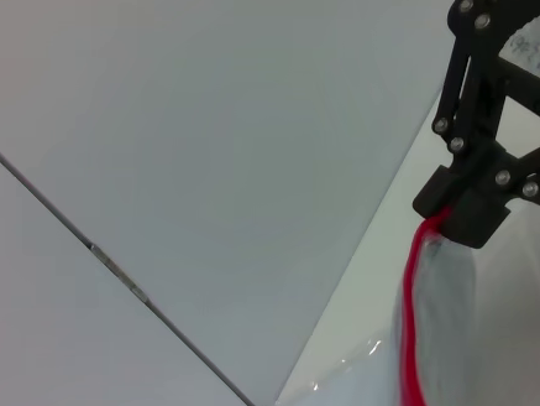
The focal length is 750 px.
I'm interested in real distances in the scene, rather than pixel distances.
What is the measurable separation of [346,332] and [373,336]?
0.88 inches

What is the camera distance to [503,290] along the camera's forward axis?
41.6cm

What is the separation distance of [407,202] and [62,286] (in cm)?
25.2

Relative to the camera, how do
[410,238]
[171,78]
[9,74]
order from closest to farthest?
[9,74]
[171,78]
[410,238]

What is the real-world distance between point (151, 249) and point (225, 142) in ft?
0.269

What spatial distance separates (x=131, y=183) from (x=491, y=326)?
20.2cm

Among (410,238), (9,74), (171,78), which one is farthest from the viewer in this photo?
(410,238)

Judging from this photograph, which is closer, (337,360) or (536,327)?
(536,327)

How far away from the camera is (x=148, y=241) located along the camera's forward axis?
0.402 m

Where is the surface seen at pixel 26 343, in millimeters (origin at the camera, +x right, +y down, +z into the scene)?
(-115, 66, 351)

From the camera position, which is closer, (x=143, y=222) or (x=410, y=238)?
(x=143, y=222)

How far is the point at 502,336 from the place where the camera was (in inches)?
15.52

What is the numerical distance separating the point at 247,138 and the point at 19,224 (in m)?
0.156

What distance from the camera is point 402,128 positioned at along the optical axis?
0.564 meters

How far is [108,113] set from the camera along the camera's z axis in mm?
387

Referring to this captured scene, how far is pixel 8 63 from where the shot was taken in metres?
0.351

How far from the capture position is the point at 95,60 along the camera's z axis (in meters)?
0.384

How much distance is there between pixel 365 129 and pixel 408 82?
0.066 meters

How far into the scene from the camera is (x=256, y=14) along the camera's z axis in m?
0.466

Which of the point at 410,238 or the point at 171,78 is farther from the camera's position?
the point at 410,238

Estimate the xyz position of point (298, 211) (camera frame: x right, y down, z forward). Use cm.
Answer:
(1.8, 0.5, 48.2)

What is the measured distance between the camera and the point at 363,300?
475 mm

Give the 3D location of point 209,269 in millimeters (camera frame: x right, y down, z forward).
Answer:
(-35, 38, 429)
